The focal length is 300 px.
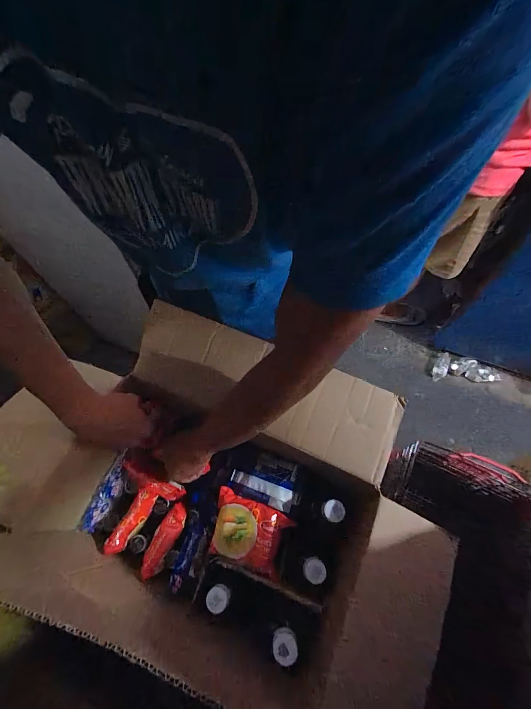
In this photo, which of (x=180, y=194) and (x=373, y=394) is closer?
(x=180, y=194)

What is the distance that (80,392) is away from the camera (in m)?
0.377

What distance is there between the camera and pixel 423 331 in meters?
1.407

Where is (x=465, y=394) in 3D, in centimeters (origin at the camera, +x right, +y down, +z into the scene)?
(85.2, 18.0, 126.2)

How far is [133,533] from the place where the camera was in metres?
0.479

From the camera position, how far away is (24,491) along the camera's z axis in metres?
0.392

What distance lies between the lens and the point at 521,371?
133.6cm

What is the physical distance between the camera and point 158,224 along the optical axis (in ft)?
0.941

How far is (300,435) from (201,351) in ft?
0.643

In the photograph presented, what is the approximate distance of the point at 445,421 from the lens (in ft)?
4.079

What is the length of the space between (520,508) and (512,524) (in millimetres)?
43

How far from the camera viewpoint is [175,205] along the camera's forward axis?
28.9cm

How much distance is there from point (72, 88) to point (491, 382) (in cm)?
151.2

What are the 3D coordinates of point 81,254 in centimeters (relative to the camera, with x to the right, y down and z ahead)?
(-30.7, -16.3, 49.9)

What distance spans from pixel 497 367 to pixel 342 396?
1.336m

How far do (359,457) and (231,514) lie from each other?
22.0 cm

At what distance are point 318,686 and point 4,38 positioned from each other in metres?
0.730

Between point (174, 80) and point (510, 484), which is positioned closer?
point (174, 80)

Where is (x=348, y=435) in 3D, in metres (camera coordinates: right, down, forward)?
(0.116, 0.115, 0.406)

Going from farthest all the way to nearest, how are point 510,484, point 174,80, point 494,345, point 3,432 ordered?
point 494,345
point 510,484
point 3,432
point 174,80

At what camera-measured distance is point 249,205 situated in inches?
9.39

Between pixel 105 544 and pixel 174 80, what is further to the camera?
pixel 105 544

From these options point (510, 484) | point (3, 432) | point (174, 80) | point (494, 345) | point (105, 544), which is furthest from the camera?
point (494, 345)
